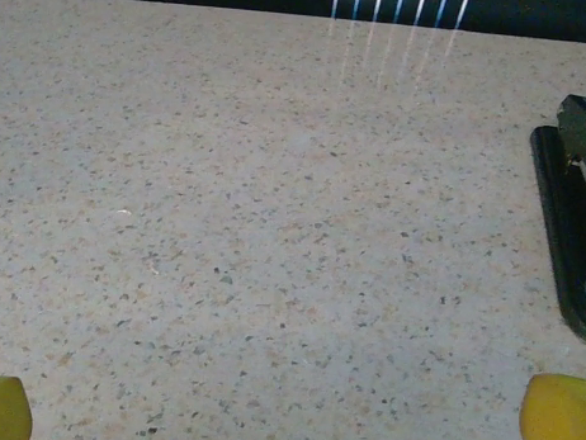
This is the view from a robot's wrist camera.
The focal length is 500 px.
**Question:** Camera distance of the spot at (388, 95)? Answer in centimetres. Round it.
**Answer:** 34 centimetres

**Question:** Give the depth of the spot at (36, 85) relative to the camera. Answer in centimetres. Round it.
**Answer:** 30 centimetres

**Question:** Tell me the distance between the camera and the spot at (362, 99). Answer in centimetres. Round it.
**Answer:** 33 centimetres

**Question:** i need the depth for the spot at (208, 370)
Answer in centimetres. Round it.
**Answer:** 18 centimetres

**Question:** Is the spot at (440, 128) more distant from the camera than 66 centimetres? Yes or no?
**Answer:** no

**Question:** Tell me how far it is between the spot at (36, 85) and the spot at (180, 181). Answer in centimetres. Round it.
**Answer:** 13 centimetres

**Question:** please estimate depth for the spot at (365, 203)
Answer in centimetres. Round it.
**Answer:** 26 centimetres

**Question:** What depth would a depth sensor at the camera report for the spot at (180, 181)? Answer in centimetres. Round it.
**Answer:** 25 centimetres

